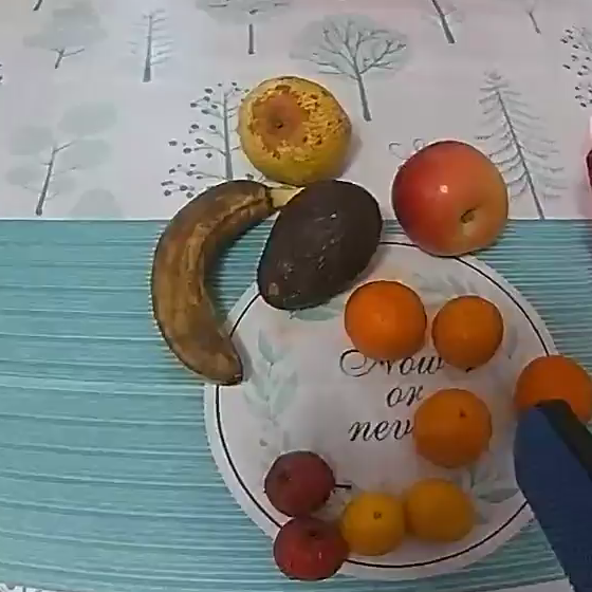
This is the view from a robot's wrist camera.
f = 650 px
Input: How broad is the dark avocado? (in centimetres)
Output: 5.6 centimetres.
Input: So how long's the dark avocado? (in centimetres)
Output: 7.9 centimetres.
Input: What's the camera's distance to the blemished yellow fruit at (293, 130)? (in centimetres)
Output: 39.1 centimetres.
Input: Any idea how far the apple at (446, 191) is from the dark avocado at (322, 239)? (in centimetres)
Output: 7.7 centimetres.
